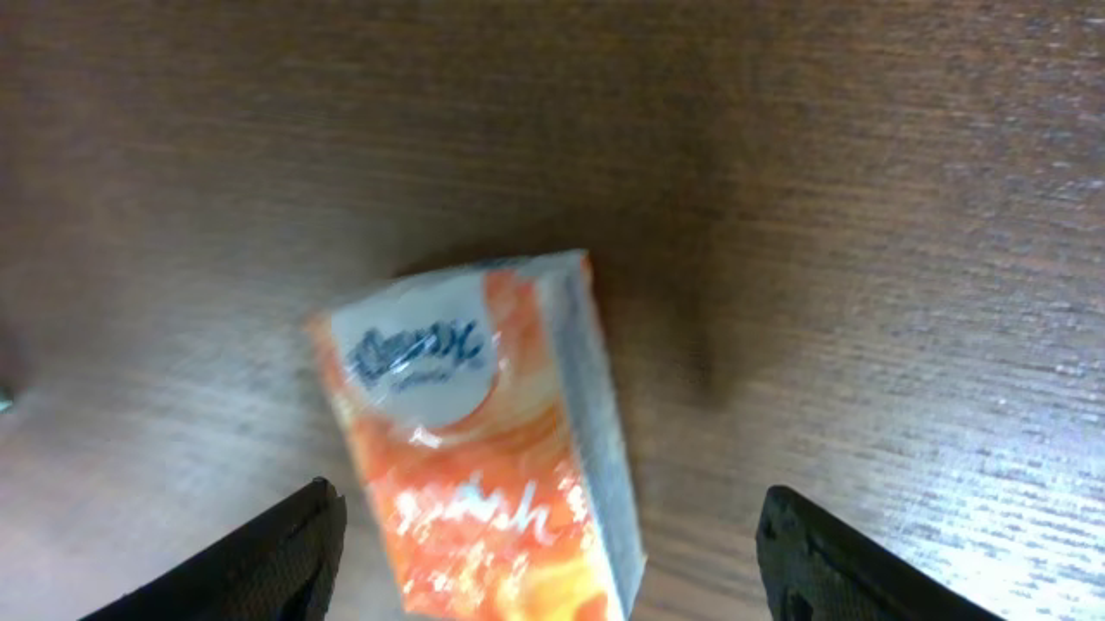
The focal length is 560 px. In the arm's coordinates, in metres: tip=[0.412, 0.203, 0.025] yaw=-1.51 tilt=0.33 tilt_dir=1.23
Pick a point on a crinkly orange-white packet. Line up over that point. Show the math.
Crinkly orange-white packet: at (467, 364)
Going straight down, the gripper lands at: (552, 502)
Gap right in the picture ≈ -0.015 m
Gap up in the picture ≈ 0.024 m
Picture right, in the arm's axes = (cos(yaw), sin(yaw)) = (cos(-1.51), sin(-1.51)) = (0.061, -0.998)
Picture up, in the arm's axes = (-sin(yaw), cos(yaw)) = (0.998, 0.061)
Move = gap right · picture right + gap up · picture up = -0.015 · (0.061, -0.998) + 0.024 · (0.998, 0.061) = (0.023, 0.016) m
Target = tip + move = (0.412, 0.203) + (0.023, 0.016) = (0.435, 0.219) m
Length of the move = √(0.023² + 0.016²) = 0.028 m
Lined up before the move (within 0.02 m)? 0.028 ≥ 0.02, so no
